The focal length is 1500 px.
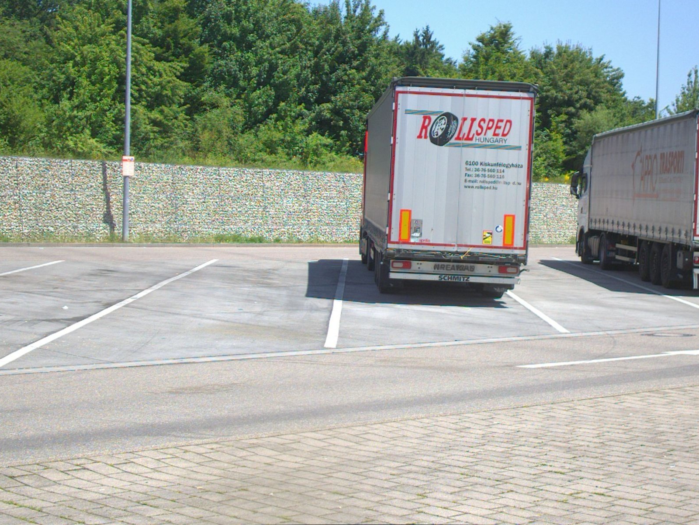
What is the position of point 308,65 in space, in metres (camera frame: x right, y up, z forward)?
(-1.58, 7.58, 58.09)

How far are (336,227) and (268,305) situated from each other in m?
30.0

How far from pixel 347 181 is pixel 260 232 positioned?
4.85 metres

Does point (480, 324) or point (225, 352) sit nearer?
point (225, 352)

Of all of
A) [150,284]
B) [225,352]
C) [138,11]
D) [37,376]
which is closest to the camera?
[37,376]

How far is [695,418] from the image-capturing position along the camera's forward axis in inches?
440

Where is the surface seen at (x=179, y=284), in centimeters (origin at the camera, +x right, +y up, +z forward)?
(-332, -42, 2921)

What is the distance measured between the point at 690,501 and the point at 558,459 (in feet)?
4.08

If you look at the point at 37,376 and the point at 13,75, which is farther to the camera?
the point at 13,75

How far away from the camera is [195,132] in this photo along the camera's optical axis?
182ft

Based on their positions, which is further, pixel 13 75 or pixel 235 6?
pixel 235 6

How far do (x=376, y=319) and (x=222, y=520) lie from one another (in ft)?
52.8

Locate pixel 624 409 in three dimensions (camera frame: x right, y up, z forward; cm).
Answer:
(211, -112, 1149)

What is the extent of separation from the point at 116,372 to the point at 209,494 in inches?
314

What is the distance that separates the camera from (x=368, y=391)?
1370 centimetres

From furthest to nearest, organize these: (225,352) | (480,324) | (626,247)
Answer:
1. (626,247)
2. (480,324)
3. (225,352)

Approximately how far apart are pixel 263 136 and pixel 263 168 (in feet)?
12.5

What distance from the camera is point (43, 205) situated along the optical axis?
46.4 metres

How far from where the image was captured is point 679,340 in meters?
21.0

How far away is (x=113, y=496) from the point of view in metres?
7.62

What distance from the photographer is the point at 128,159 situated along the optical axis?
50497 mm

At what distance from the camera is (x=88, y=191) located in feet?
156

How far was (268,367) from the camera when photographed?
1625 centimetres
